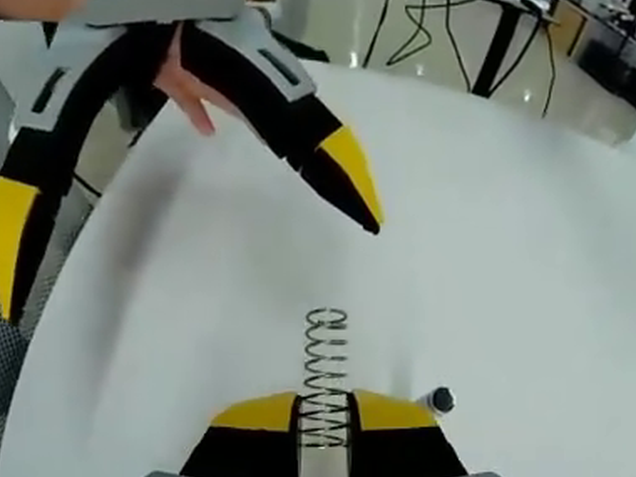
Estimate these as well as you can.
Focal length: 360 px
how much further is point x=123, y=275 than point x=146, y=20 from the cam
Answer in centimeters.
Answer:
7.8 cm
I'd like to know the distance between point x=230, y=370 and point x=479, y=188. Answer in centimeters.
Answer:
25.5 cm
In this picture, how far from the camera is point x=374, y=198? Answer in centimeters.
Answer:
15.9 cm
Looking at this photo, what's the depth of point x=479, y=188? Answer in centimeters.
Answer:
29.6 cm
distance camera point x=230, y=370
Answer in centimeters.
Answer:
17.9 cm
